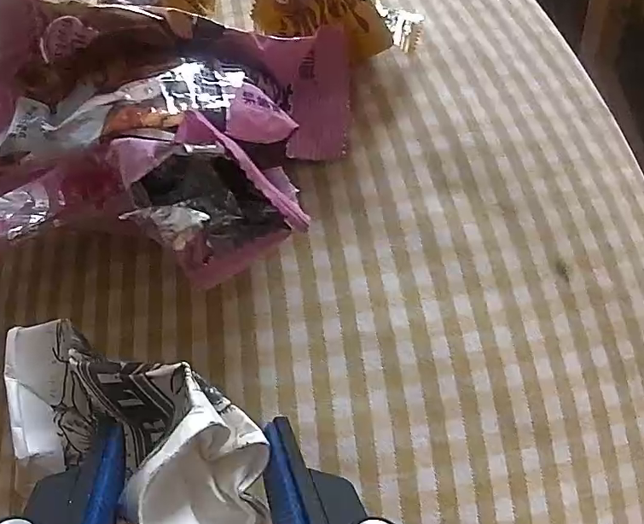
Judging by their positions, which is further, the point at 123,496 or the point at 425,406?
the point at 425,406

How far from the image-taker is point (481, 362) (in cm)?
14.8

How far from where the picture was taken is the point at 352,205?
179 millimetres

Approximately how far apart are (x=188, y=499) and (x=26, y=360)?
2.26 inches

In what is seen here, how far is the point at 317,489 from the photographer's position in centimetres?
9.2

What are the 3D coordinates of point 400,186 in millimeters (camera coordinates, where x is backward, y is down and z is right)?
(-180, -26, 28)

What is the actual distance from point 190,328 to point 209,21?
9.9cm

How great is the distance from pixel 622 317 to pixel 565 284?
0.023m

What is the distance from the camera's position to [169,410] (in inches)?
4.28

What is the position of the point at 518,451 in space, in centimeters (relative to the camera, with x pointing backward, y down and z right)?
(-13.4, 5.1, 5.8)

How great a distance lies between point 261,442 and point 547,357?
9.2 cm

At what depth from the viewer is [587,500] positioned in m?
0.124

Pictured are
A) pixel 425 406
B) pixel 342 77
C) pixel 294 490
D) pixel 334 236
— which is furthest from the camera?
pixel 342 77

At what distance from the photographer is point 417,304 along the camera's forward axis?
0.159 m

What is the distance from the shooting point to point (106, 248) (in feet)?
0.597

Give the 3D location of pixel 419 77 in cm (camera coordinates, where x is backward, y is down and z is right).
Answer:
(-20.6, -7.6, 4.3)

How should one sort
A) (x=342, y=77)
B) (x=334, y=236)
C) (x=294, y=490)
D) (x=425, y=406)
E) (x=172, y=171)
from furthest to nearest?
(x=342, y=77), (x=334, y=236), (x=425, y=406), (x=172, y=171), (x=294, y=490)

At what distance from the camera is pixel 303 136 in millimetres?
186

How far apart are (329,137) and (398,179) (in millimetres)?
29

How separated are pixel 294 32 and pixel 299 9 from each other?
1.1cm

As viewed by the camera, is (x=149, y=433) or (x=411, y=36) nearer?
(x=149, y=433)

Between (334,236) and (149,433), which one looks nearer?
(149,433)

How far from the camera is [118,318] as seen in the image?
0.167 meters
